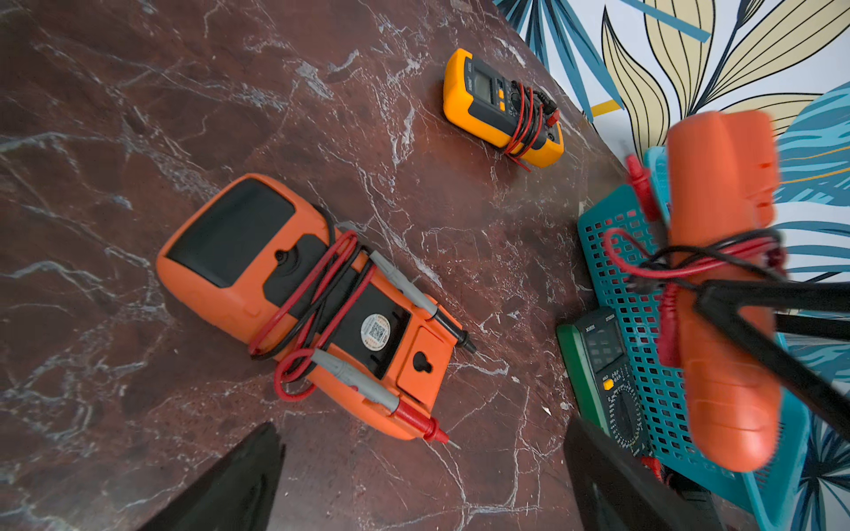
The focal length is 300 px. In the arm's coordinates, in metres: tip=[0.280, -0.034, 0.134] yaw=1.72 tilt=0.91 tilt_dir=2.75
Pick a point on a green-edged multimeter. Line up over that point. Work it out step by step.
Green-edged multimeter: pixel (594, 355)
Spot straight below the gripper: (335, 398)
Gap right in the picture ≈ 0.268 m
Gap up in the picture ≈ 0.020 m
Picture right, in the arm's axes = (cos(yaw), sin(yaw)) = (cos(1.72), sin(1.72)) = (-0.149, 0.989)
Picture up, in the arm's axes = (-sin(yaw), cos(yaw)) = (-0.989, -0.149)
Move = gap right × picture right + gap up × picture up = 0.268 × (-0.149, 0.989) + 0.020 × (-0.989, -0.149) = (-0.060, 0.262) m
Goal = tip + move = (0.280, -0.034) + (-0.060, 0.262) = (0.220, 0.228) m
Distance to move = √((-0.060)² + 0.262²) = 0.269 m
Lined up to begin with (within 0.02 m)? 0.269 ≥ 0.02, so no
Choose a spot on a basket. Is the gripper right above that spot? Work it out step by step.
Basket: pixel (618, 207)
Spot straight below the gripper: (335, 398)
Gap right in the picture ≈ 0.286 m
Gap up in the picture ≈ 0.167 m
Picture right, in the arm's axes = (cos(yaw), sin(yaw)) = (cos(1.72), sin(1.72)) = (-0.149, 0.989)
Picture up, in the arm's axes = (-sin(yaw), cos(yaw)) = (-0.989, -0.149)
Move = gap right × picture right + gap up × picture up = 0.286 × (-0.149, 0.989) + 0.167 × (-0.989, -0.149) = (-0.208, 0.258) m
Goal = tip + move = (0.280, -0.034) + (-0.208, 0.258) = (0.072, 0.224) m
Distance to move = √((-0.208)² + 0.258²) = 0.331 m
Lined up (within 0.02 m)? 0.331 ≥ 0.02, so no
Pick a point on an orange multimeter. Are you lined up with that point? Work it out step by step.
Orange multimeter: pixel (243, 253)
Spot straight below the gripper: (335, 398)
Gap right in the picture ≈ -0.055 m
Gap up in the picture ≈ 0.068 m
Picture right, in the arm's axes = (cos(yaw), sin(yaw)) = (cos(1.72), sin(1.72)) = (-0.149, 0.989)
Picture up, in the arm's axes = (-sin(yaw), cos(yaw)) = (-0.989, -0.149)
Move = gap right × picture right + gap up × picture up = -0.055 × (-0.149, 0.989) + 0.068 × (-0.989, -0.149) = (-0.059, -0.065) m
Goal = tip + move = (0.280, -0.034) + (-0.059, -0.065) = (0.221, -0.099) m
Distance to move = √((-0.059)² + (-0.065)²) = 0.088 m
Lined up (within 0.02 m)? 0.088 ≥ 0.02, so no
